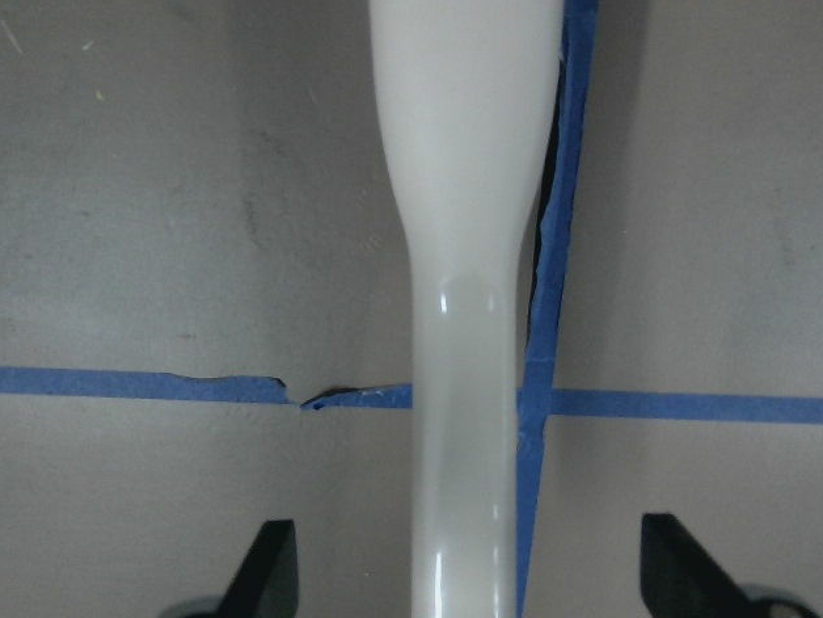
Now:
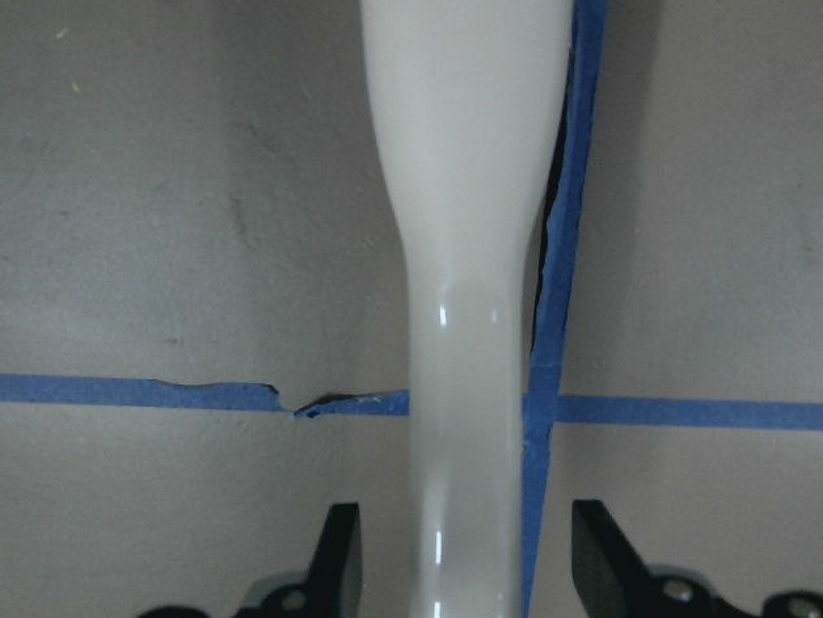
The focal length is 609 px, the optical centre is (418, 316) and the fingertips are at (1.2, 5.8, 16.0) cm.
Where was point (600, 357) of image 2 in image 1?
[592, 353]
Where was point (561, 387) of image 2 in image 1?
[554, 381]
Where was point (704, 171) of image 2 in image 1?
[688, 177]
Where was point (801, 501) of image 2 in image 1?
[785, 493]
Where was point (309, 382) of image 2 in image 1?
[316, 375]
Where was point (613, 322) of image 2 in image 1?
[604, 319]
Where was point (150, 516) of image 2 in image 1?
[160, 505]
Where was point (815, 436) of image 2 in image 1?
[796, 429]
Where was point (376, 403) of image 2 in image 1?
[379, 396]
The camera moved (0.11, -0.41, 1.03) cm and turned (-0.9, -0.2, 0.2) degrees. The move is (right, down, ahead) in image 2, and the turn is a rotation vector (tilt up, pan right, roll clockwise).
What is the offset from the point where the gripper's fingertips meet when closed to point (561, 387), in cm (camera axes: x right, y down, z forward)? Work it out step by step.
Same point in image 1: (554, 381)
Lens distortion: small
With the camera's turn undone = (554, 381) rotated by (0.9, 0.2, -0.2) degrees = (556, 371)
Parallax in y = 371 - 387 = -16 px
Pixels from centre = 371 - 316 = 55 px
Depth = (focal length * move down - pixels from centre * move ahead) / parallax = (609 * (-0.41) - 55 * 1.03) / (-16) = (-249.69 - 56.65) / (-16) = -306.34 / (-16) = 19.1 cm
Right of the camera = (x - centre x) * depth / focal length = (561 - 418) * 19.1 / 609 = 4.5 cm
Down from the camera = (y - centre y) * depth / focal length = (387 - 316) * 19.1 / 609 = 2.2 cm
Offset = (right, down, depth) - fingertips = (4.5, 2.2, 19.1) - (1.2, 5.8, 16.0) = (3.3, -3.6, 3.1) cm
Between the fingers? no
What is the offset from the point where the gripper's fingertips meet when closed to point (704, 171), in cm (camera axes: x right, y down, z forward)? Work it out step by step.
Same point in image 1: (688, 177)
Lens distortion: small
With the camera's turn undone = (688, 177) rotated by (0.9, 0.2, -0.2) degrees = (691, 166)
Parallax in x = 691 - 704 = -13 px
Pixels from centre = 691 - 418 = 273 px
Depth = (focal length * move right - pixels from centre * move ahead) / parallax = (609 * 0.11 - 273 * 1.03) / (-13) = (66.99 - 281.19) / (-13) = -214.2 / (-13) = 16.5 cm
Right of the camera = (x - centre x) * depth / focal length = (704 - 418) * 16.5 / 609 = 7.7 cm
Down from the camera = (y - centre y) * depth / focal length = (171 - 316) * 16.5 / 609 = -3.9 cm
Offset = (right, down, depth) - fingertips = (7.7, -3.9, 16.5) - (1.2, 5.8, 16.0) = (6.5, -9.7, 0.5) cm
Between the fingers? no
